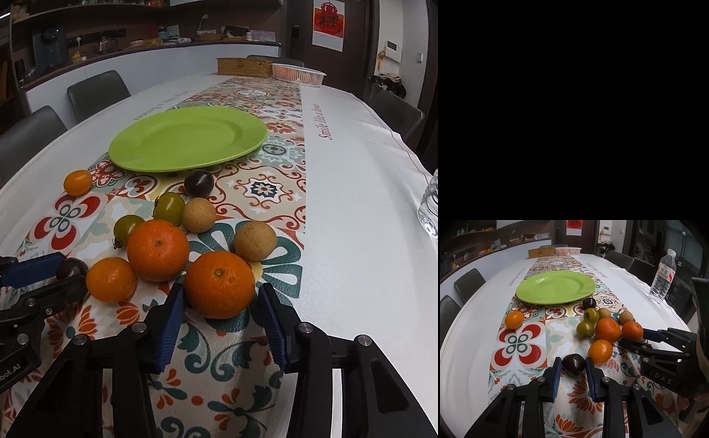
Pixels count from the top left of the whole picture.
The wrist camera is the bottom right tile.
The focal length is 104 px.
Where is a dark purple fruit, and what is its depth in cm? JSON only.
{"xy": [574, 364], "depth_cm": 11.4}
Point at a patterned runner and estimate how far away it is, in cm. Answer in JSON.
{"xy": [519, 344], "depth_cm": 15.4}
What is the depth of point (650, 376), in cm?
7.7
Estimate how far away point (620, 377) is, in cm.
12.5
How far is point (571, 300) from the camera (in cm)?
19.7
